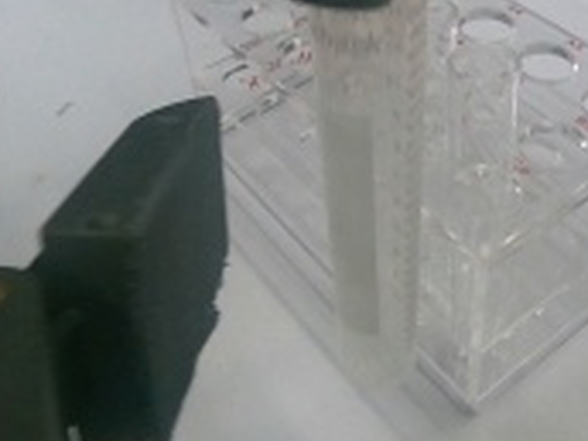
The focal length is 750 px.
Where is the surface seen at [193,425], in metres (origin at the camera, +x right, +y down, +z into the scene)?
(-0.028, 0.058, 0.222)

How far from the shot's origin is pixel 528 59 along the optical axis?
206 mm

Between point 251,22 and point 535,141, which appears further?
point 251,22

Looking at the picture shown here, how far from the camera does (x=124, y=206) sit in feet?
0.256

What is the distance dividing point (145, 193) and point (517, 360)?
0.529 feet

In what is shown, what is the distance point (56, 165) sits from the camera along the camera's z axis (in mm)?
299

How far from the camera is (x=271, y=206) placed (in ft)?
0.891

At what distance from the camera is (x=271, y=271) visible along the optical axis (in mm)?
253

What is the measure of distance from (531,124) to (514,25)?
44 mm

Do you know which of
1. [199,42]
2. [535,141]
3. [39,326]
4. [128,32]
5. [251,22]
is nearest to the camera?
[39,326]

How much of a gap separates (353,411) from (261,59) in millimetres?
106

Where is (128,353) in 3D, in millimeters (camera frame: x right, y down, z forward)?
(-16, 13, 78)

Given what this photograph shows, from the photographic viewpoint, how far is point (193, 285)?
0.091 meters

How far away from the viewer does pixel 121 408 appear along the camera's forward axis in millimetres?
81

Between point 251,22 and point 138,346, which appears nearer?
point 138,346

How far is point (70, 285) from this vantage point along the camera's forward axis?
77 mm

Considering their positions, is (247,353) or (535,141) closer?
(535,141)

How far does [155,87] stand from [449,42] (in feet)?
0.504

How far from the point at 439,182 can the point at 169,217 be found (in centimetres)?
10.6

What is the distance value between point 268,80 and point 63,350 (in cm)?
15.4

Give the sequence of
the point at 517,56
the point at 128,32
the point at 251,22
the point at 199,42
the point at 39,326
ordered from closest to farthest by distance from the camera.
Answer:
the point at 39,326 < the point at 517,56 < the point at 251,22 < the point at 199,42 < the point at 128,32

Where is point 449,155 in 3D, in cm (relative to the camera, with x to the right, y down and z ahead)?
(3.9, -1.6, 18.2)

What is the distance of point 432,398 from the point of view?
8.53 inches
